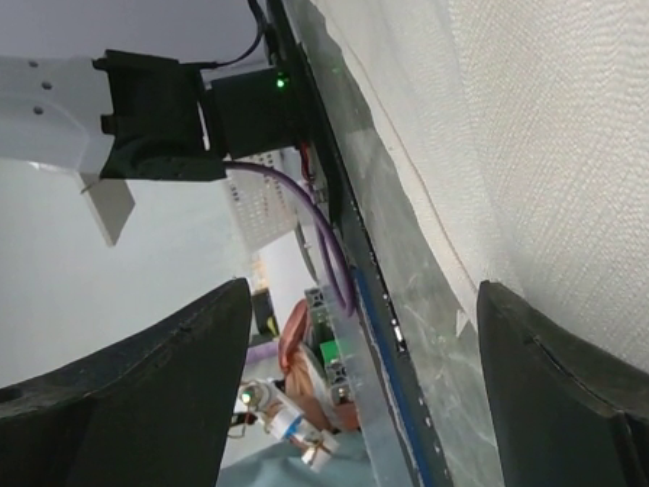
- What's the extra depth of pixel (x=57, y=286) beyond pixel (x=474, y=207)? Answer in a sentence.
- Pixel (x=57, y=286) sits 261.0 cm further back.
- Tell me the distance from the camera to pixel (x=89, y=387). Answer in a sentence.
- The camera is 8.3 cm from pixel (x=89, y=387).
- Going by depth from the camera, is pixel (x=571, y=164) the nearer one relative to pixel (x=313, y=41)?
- Yes
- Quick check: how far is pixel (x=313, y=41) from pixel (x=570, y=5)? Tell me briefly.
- Around 28.4 cm.
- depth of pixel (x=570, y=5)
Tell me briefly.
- Depth: 8.2 cm.
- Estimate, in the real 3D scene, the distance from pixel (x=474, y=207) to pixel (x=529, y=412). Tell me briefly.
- 6.1 cm
